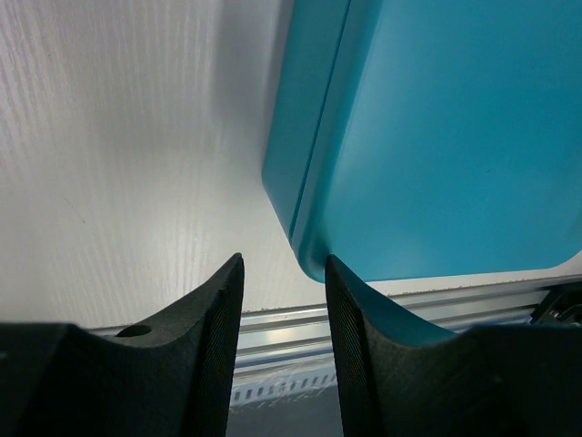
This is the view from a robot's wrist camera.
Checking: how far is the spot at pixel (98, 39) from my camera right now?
Approx. 13.8 centimeters.
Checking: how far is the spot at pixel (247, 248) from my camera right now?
Approx. 22.7 centimeters.
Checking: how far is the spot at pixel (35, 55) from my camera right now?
Approx. 13.5 centimeters.
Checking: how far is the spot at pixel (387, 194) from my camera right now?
Approx. 13.6 centimeters.
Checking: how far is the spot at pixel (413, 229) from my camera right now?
Approx. 15.2 centimeters.
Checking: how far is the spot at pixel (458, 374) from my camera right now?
Approx. 4.1 centimeters.
